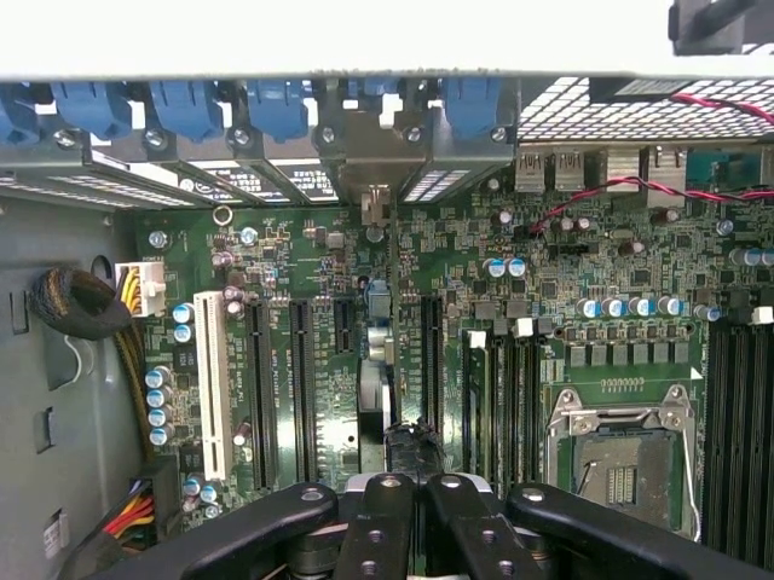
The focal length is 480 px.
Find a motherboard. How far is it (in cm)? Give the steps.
Pixel: (544, 347)
Opposite edges: (145, 338), (707, 350)
Size in pixels = sqrt((707 - 145)**2 + (350 - 338)**2) = 562 px
True size ~ 27.3 cm
Depth = focal length * true size / size in pixels = 480 * 27.3 / 562 = 23.3 cm
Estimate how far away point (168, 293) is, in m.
0.220
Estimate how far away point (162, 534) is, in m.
0.209
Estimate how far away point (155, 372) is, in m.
0.218
